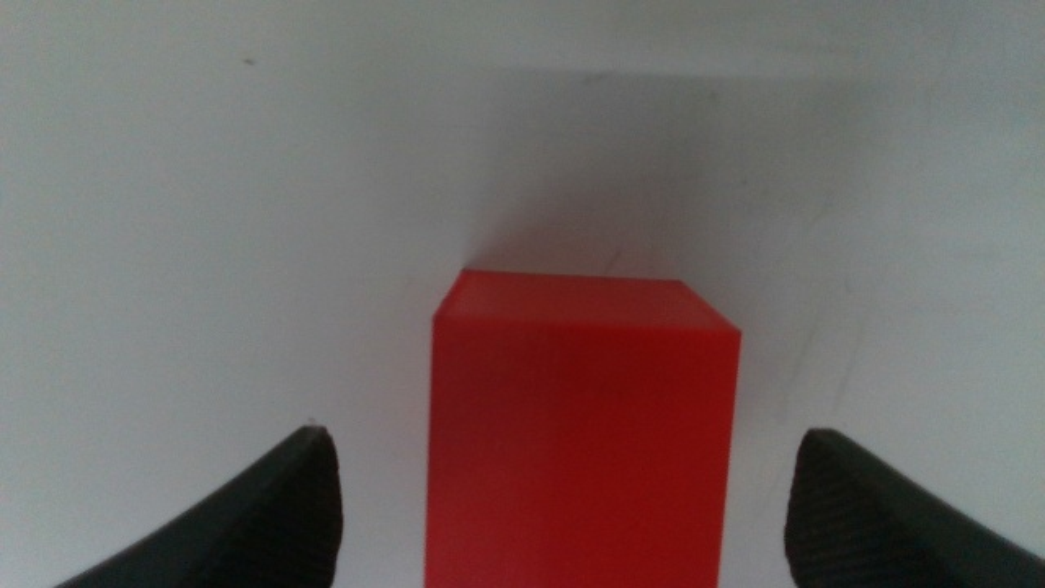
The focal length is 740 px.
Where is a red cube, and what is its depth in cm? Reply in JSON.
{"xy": [582, 433], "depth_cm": 11.9}
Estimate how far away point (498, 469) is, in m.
0.120
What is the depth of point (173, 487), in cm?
17.3
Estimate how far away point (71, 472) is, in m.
0.172
